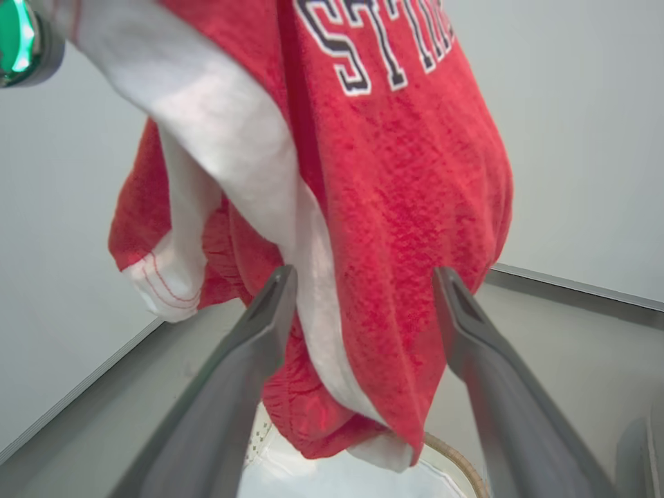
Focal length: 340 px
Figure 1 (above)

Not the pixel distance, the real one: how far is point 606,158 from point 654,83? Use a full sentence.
The direct distance between point 606,158 and point 654,83 works out to 10.8 cm.
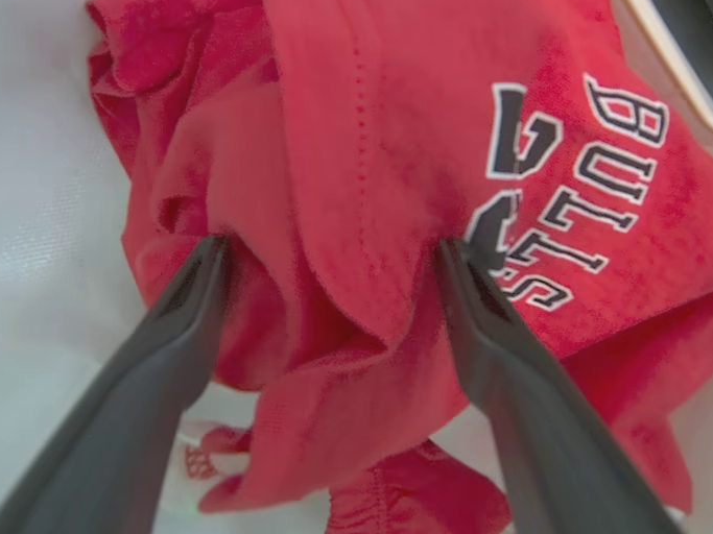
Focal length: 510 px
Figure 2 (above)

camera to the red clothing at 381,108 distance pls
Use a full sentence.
The red clothing at 381,108 lies at roughly 9.8 cm from the camera.
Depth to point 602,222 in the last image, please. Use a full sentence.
In camera coordinates, point 602,222 in the last image has a depth of 12.7 cm.
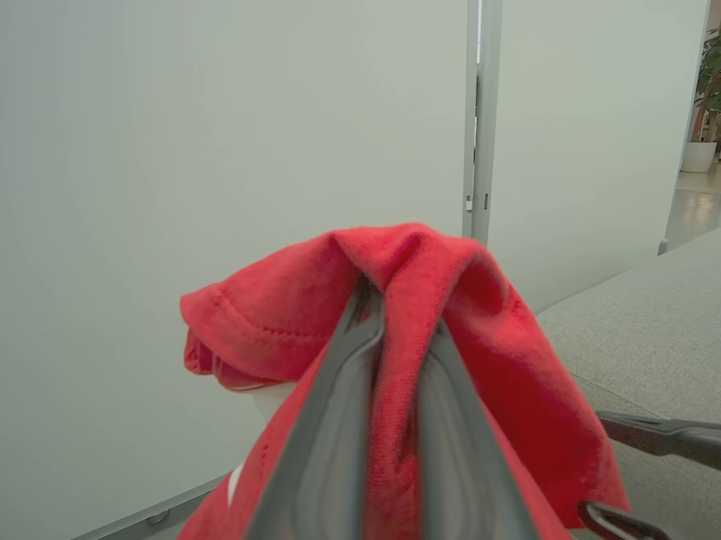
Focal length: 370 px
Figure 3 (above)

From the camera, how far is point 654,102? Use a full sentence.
Along the camera's viewing axis, point 654,102 is 101.2 cm out.
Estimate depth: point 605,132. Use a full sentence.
As far as I can tell, point 605,132 is 93.0 cm from the camera.
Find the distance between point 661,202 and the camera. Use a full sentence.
Point 661,202 is at a depth of 121.8 cm.
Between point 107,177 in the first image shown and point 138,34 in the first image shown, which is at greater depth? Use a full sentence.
Looking at point 107,177 in the first image shown and point 138,34 in the first image shown, the one further back is point 107,177 in the first image shown.
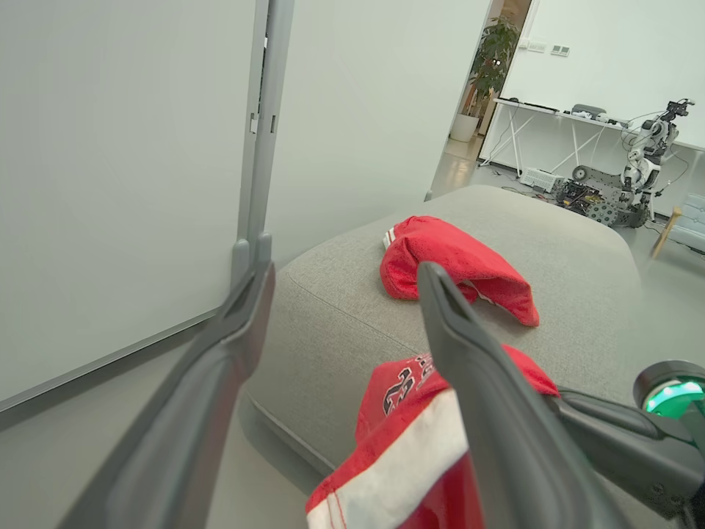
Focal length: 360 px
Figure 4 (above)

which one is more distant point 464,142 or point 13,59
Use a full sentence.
Of the pair point 464,142 and point 13,59, the one farther out is point 464,142.
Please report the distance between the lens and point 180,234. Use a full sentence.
The estimated depth of point 180,234 from the camera is 62.9 cm.
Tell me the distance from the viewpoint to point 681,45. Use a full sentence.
The range from the camera to point 681,45 is 267.6 cm.
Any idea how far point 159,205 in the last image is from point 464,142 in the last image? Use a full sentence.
The estimated distance from point 464,142 in the last image to point 159,205 in the last image is 490.1 cm.
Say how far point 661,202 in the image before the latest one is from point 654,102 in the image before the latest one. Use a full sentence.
The vector from point 661,202 in the image before the latest one to point 654,102 in the image before the latest one has a length of 38.5 cm.
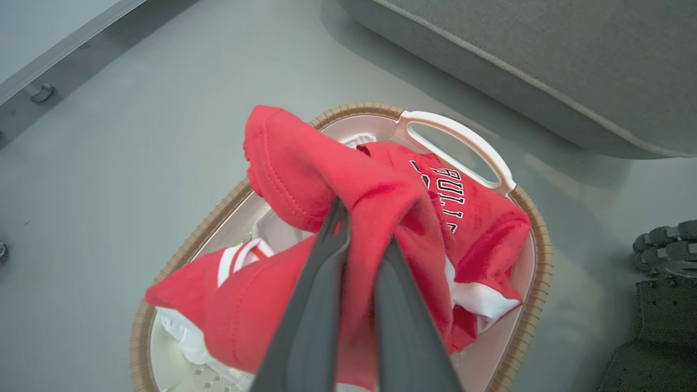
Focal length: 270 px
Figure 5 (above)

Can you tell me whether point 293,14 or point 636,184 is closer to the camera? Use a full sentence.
Comparing point 293,14 and point 636,184, the smaller distance from the camera belongs to point 636,184.
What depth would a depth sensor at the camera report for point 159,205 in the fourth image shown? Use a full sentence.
The depth of point 159,205 in the fourth image shown is 57.1 cm.
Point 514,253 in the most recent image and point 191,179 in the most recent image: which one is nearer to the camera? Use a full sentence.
Between point 514,253 in the most recent image and point 191,179 in the most recent image, the lens is nearest to point 514,253 in the most recent image.
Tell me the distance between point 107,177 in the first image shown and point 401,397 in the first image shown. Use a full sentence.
distance from point 107,177 in the first image shown to point 401,397 in the first image shown is roughly 54.2 cm
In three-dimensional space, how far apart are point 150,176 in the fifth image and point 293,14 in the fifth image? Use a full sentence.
A straight line from point 150,176 in the fifth image to point 293,14 in the fifth image would be 38.5 cm long.
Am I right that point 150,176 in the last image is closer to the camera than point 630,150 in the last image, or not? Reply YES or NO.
NO.
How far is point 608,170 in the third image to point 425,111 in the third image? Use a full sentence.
The 3D distance between point 608,170 in the third image and point 425,111 in the third image comes to 68.5 cm.
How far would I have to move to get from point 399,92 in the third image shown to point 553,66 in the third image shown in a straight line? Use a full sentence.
Going straight from point 399,92 in the third image shown to point 553,66 in the third image shown covers 42.6 cm.
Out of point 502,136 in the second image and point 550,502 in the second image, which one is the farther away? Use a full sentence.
Between point 502,136 in the second image and point 550,502 in the second image, the greater distance from the camera belongs to point 502,136 in the second image.
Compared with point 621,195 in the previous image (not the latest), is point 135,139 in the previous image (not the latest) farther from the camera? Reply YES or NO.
NO.
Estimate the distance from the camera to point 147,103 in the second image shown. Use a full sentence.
The z-distance from the camera to point 147,103 in the second image shown is 12.2 cm.
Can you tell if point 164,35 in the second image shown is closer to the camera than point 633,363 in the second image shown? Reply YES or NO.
YES.
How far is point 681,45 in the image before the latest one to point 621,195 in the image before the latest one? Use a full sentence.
A straight line from point 681,45 in the image before the latest one to point 621,195 in the image before the latest one would be 134.7 cm long.
